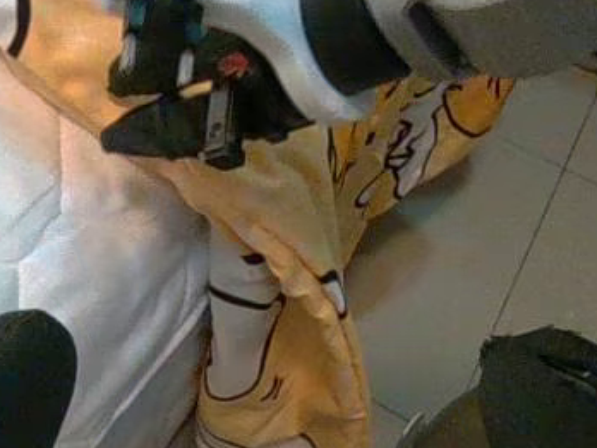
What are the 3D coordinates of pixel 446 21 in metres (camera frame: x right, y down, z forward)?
(0.041, -0.057, 0.210)

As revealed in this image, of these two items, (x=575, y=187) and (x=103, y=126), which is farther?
(x=575, y=187)

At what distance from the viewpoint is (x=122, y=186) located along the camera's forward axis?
34.4 cm

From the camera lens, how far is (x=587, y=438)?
3.10 inches

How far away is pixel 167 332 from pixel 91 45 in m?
0.16

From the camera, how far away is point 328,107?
0.787 ft

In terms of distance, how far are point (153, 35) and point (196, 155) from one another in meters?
0.06

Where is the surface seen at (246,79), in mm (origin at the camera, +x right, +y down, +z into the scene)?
(-18, -48, 241)

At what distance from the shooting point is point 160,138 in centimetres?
26.4

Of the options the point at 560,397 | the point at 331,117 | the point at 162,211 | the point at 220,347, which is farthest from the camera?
the point at 220,347

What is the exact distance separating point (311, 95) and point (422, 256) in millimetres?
815

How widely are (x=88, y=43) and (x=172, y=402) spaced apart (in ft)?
0.83

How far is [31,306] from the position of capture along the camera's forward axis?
0.971 feet

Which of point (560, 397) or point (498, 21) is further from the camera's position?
point (498, 21)

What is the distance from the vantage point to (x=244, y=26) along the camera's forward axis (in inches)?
8.69

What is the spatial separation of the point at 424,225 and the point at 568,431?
98.8 centimetres

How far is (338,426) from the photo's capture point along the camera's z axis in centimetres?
48.4

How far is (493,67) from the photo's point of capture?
216 millimetres

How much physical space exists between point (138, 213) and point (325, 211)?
0.347ft

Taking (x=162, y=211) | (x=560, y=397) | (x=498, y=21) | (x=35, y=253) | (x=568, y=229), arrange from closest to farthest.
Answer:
1. (x=560, y=397)
2. (x=498, y=21)
3. (x=35, y=253)
4. (x=162, y=211)
5. (x=568, y=229)

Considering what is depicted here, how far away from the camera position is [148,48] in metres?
0.22

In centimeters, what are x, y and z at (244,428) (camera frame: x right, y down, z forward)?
(-4.1, 15.6, 51.7)

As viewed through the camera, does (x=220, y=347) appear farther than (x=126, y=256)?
Yes
